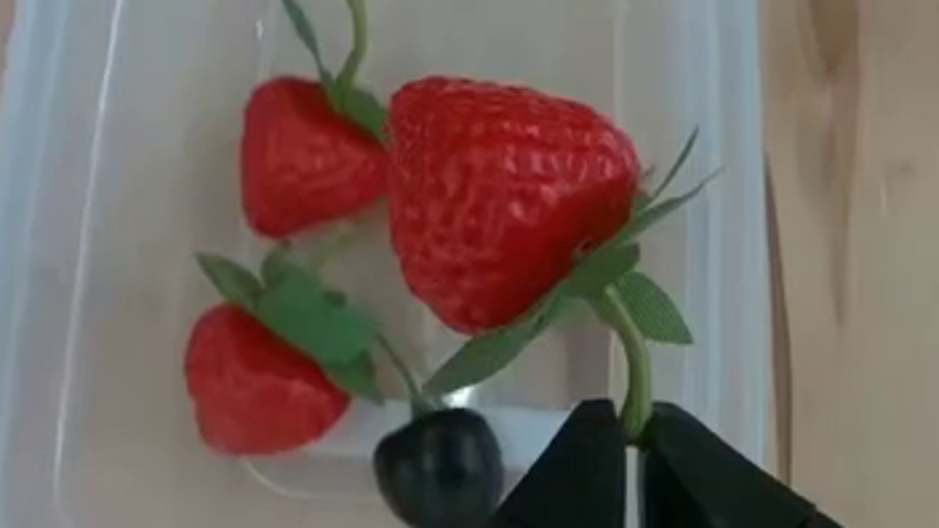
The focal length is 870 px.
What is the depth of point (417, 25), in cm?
19.5
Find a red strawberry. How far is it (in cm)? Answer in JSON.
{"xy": [513, 177], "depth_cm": 11.4}
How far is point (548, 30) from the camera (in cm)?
19.4
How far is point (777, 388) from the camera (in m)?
0.178
